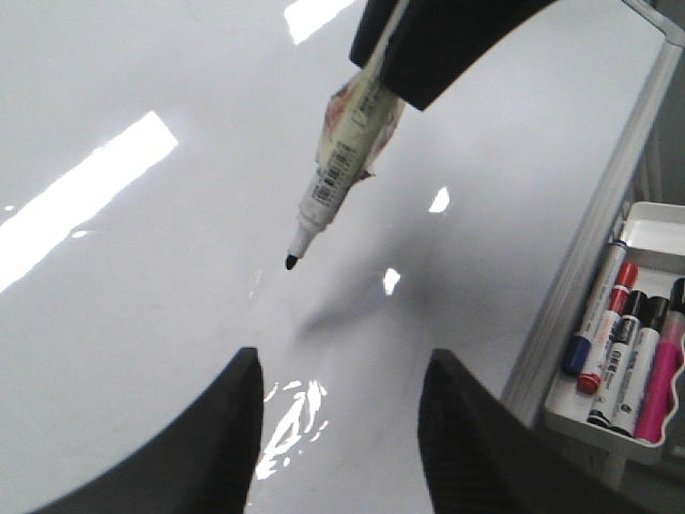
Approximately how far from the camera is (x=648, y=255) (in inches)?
19.45

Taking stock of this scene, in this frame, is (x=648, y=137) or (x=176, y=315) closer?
(x=176, y=315)

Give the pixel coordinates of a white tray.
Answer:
(655,220)

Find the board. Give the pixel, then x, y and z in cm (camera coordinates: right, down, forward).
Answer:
(130, 322), at (-8.6, 3.5, 21.5)

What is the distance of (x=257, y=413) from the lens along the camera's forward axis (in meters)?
0.10

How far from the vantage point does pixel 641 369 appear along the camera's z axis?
0.41 m

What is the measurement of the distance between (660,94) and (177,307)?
0.40m

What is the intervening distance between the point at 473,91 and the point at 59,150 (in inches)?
10.01

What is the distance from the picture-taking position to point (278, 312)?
0.24 m

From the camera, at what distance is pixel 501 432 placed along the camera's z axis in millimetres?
81

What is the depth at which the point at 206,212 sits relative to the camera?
9.73 inches

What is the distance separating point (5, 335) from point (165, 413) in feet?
0.21

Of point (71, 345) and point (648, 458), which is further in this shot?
point (648, 458)

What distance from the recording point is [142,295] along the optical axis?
0.22m

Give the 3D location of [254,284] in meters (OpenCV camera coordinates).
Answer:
(-0.040, 0.022, 0.240)

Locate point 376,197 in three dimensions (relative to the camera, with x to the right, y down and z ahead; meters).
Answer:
(0.018, -0.021, 0.288)

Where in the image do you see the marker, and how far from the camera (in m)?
(343, 172), 0.188 m

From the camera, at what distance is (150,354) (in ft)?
0.69

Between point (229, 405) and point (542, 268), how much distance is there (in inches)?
10.31

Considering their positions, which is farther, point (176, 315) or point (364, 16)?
point (176, 315)
